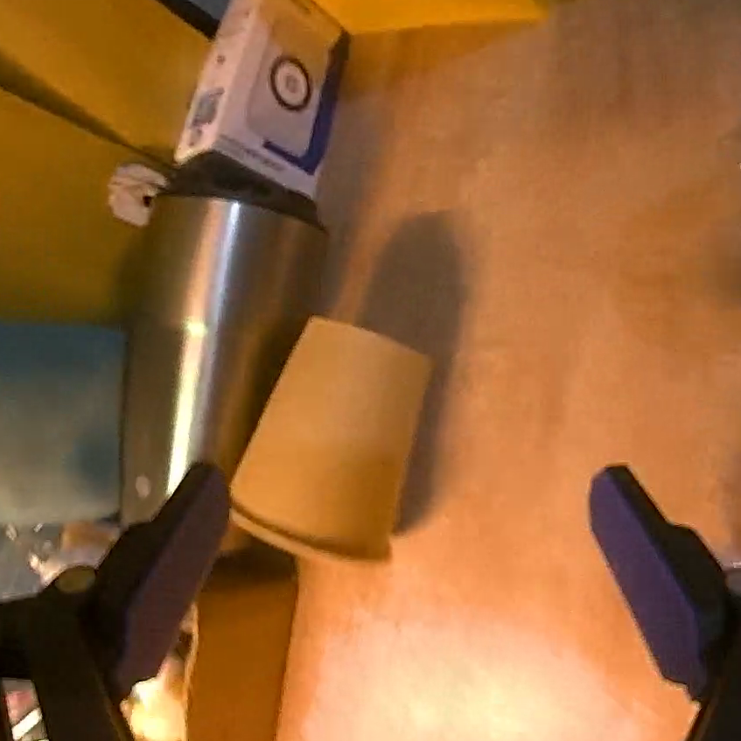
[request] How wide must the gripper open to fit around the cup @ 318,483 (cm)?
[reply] 5.6
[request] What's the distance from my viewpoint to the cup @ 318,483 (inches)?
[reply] 6.9
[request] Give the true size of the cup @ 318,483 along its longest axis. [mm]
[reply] 81
